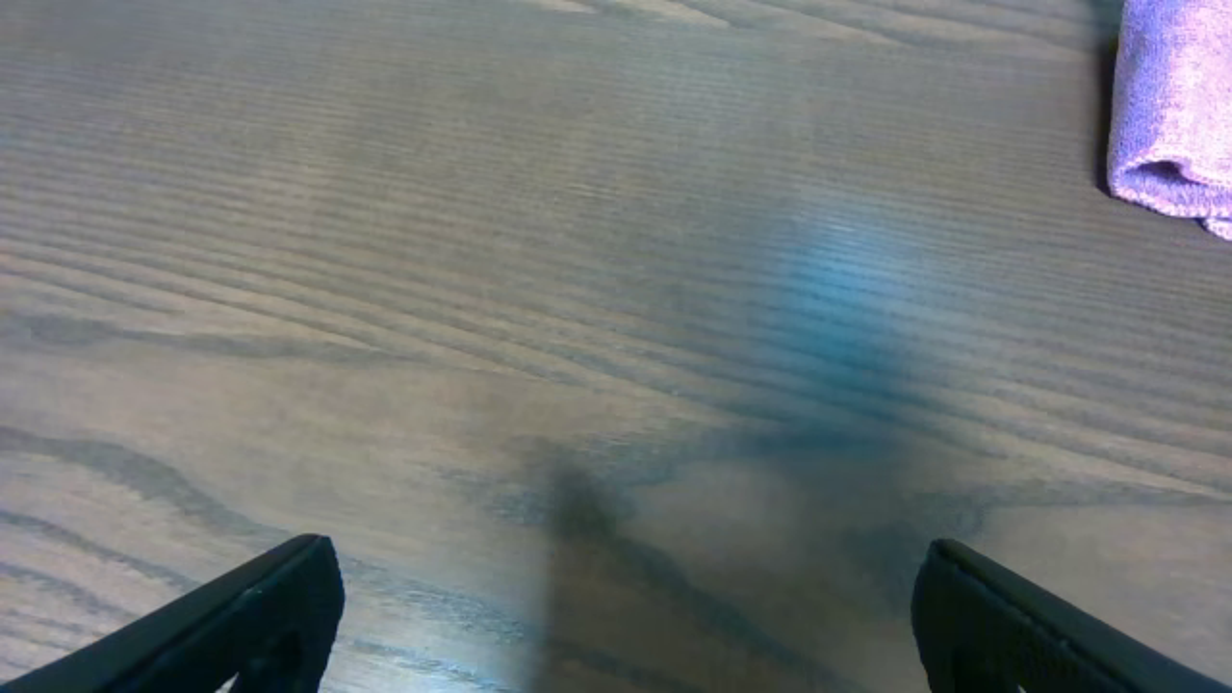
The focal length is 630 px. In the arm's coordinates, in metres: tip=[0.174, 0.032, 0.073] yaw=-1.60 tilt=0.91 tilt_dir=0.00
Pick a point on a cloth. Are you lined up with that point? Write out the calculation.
Cloth: at (1169, 147)
Spot straight below the gripper: (628, 606)
Error right in the picture ≈ 0.184 m
Error up in the picture ≈ 0.144 m
Picture right, in the arm's axes = (cos(yaw), sin(yaw)) = (cos(-1.60), sin(-1.60)) = (-0.029, -1.000)
Picture up, in the arm's axes = (-sin(yaw), cos(yaw)) = (1.000, -0.029)
Move = error right × picture right + error up × picture up = 0.184 × (-0.029, -1.000) + 0.144 × (1.000, -0.029) = (0.139, -0.188) m
New position = tip + move = (0.174, 0.032) + (0.139, -0.188) = (0.313, -0.156) m
Distance to move = √(0.139² + (-0.188)²) = 0.234 m
Lined up (within 0.02 m)? 0.234 ≥ 0.02, so no
